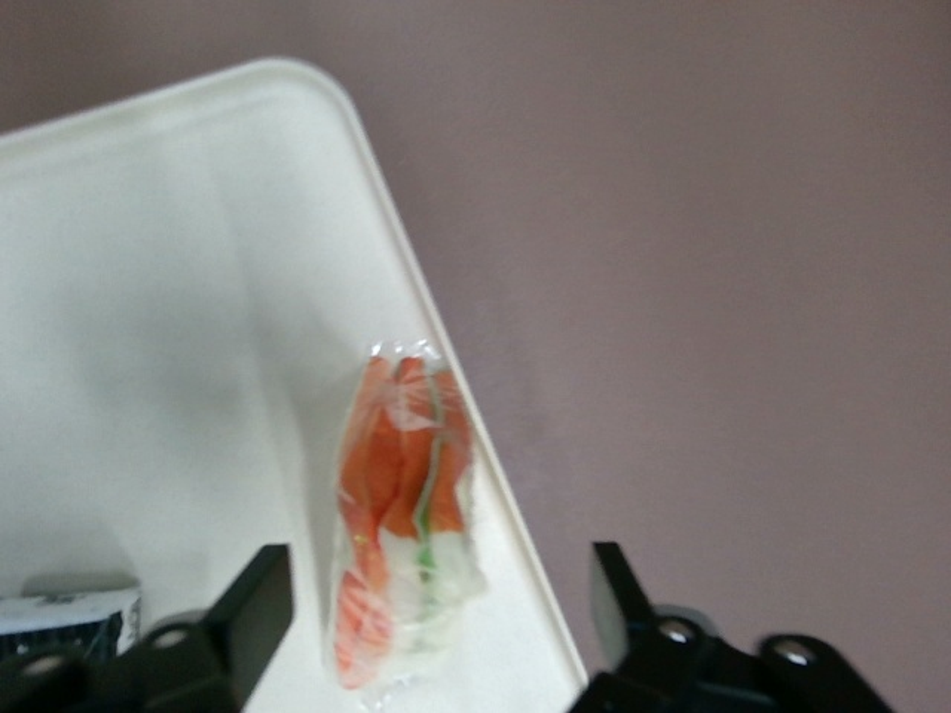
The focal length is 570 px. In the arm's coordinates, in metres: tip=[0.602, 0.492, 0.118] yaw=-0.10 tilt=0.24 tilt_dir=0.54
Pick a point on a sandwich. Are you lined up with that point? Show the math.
Sandwich: at (403, 505)
Spot straight below the gripper: (436, 527)
Gap right in the picture ≈ -0.010 m
Gap up in the picture ≈ 0.007 m
Picture right, in the arm's axes = (cos(yaw), sin(yaw)) = (cos(-0.10), sin(-0.10)) = (0.995, -0.100)
Picture up, in the arm's axes = (-sin(yaw), cos(yaw)) = (0.100, 0.995)
Move = gap right * picture right + gap up * picture up = -0.010 * (0.995, -0.100) + 0.007 * (0.100, 0.995) = (-0.009, 0.008) m
New position = tip + move = (0.602, 0.492) + (-0.009, 0.008) = (0.593, 0.500) m
Distance to move = sqrt((-0.009)^2 + 0.008^2) = 0.012 m
Lined up (within 0.02 m)? 0.012 < 0.02, so yes
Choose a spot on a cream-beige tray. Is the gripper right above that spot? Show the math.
Cream-beige tray: at (149, 297)
Spot straight below the gripper: (436, 527)
Gap right in the picture ≈ -0.117 m
Gap up in the picture ≈ 0.084 m
Picture right, in the arm's axes = (cos(yaw), sin(yaw)) = (cos(-0.10), sin(-0.10)) = (0.995, -0.100)
Picture up, in the arm's axes = (-sin(yaw), cos(yaw)) = (0.100, 0.995)
Move = gap right * picture right + gap up * picture up = -0.117 * (0.995, -0.100) + 0.084 * (0.100, 0.995) = (-0.108, 0.095) m
New position = tip + move = (0.602, 0.492) + (-0.108, 0.095) = (0.494, 0.587) m
Distance to move = sqrt((-0.108)^2 + 0.095^2) = 0.144 m
Lined up (within 0.02 m)? 0.144 >= 0.02, so no
